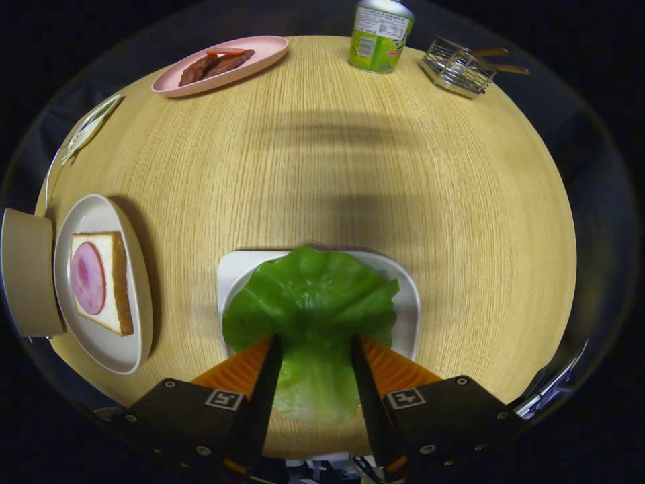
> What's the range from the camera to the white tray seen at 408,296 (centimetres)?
about 14.7 centimetres
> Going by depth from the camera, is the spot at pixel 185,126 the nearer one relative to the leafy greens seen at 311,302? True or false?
false
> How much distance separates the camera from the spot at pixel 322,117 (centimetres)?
about 17.5 centimetres
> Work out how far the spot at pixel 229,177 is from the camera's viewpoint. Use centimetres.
about 16.4 centimetres
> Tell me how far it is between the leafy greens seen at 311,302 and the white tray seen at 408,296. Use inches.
about 2.8 inches
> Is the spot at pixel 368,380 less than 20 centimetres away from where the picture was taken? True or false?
true
